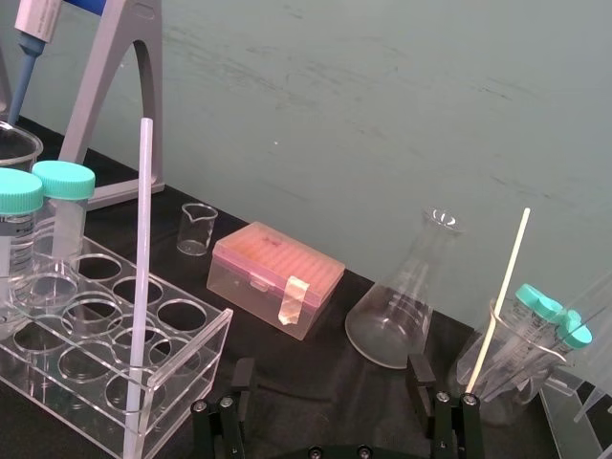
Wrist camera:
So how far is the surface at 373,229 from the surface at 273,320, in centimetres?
About 43.9 cm, straight-line.
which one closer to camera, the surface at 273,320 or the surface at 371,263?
The surface at 273,320 is in front.
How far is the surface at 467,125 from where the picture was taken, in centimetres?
The depth is 64.1 cm.
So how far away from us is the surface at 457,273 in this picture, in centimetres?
I'd say 72.8 cm.
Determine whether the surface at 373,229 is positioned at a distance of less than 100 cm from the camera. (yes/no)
Yes
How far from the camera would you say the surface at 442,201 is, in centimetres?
Around 69.4 cm.
